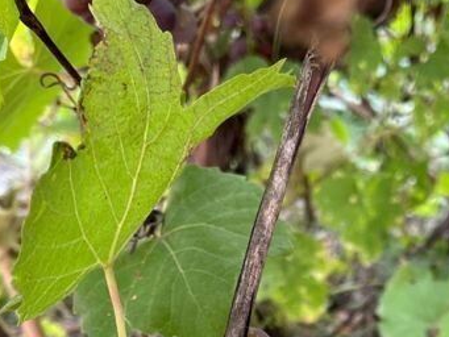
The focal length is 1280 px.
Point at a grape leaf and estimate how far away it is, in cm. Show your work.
Location: (117, 150)
Edge pixels: (25, 319), (170, 40)
Apparent span = sqrt((170 - 25)**2 + (319 - 40)**2) = 314 px
Actual span ~ 7.6 cm
Depth = focal length * actual span / apparent span = 1280 * 7.6 / 314 = 31.0 cm
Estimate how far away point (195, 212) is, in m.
0.381
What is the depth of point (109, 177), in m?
0.310
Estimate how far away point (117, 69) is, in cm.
29.7
